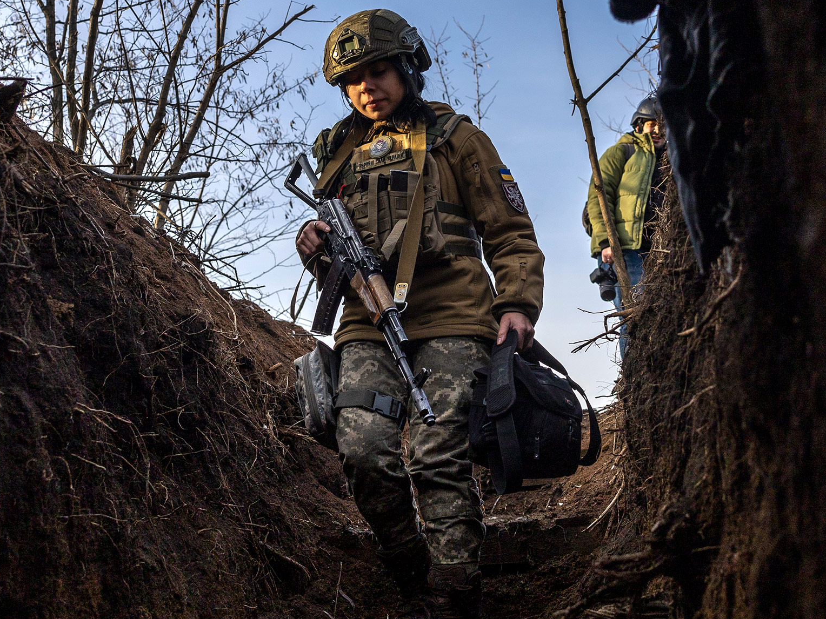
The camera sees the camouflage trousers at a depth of 9 feet.
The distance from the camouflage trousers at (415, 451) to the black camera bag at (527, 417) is 1 foot.
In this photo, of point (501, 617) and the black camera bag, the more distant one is point (501, 617).
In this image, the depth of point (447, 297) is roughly 10 feet.
